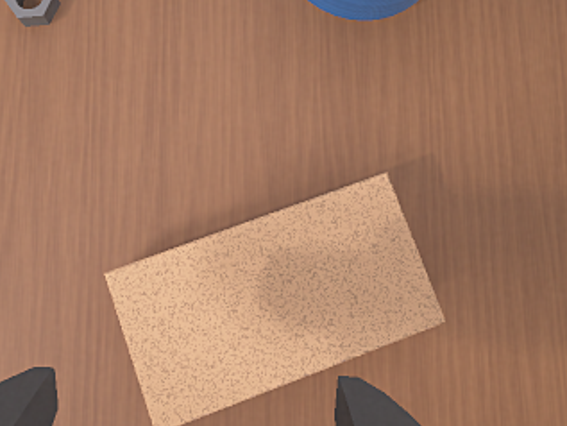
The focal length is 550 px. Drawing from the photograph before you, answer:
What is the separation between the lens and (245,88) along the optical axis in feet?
0.80

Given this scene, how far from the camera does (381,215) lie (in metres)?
0.21

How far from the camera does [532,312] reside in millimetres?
255

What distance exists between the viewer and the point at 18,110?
23.2 centimetres

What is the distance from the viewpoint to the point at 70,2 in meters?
0.24

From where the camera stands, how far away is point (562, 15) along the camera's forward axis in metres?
0.27

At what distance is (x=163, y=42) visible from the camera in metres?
0.24

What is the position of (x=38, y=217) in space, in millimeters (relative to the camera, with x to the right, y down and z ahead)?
(-107, 2, 231)

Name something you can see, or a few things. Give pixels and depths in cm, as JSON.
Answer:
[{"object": "box", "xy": [272, 301], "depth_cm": 20.3}]

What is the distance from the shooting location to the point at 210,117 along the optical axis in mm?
242

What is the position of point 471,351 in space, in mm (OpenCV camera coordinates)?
(80, 59, 251)
